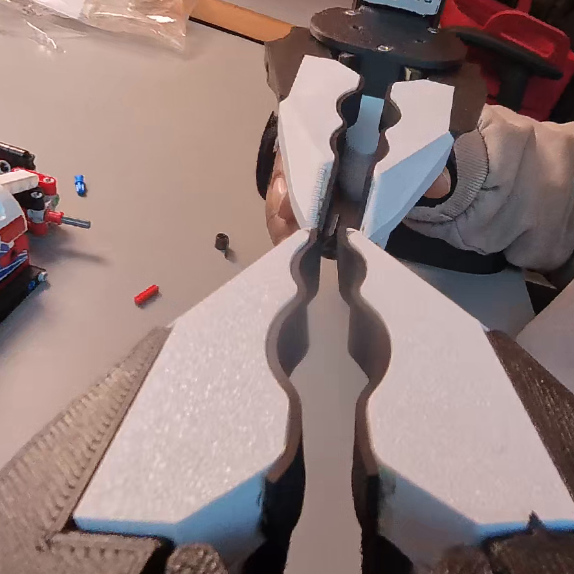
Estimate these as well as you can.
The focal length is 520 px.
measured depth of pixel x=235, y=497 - 6.8cm.
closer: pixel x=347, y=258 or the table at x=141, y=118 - Pixel x=347, y=258.
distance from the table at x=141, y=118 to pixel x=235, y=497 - 42.5cm.
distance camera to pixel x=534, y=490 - 6.6cm.
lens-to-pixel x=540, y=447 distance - 7.1cm.
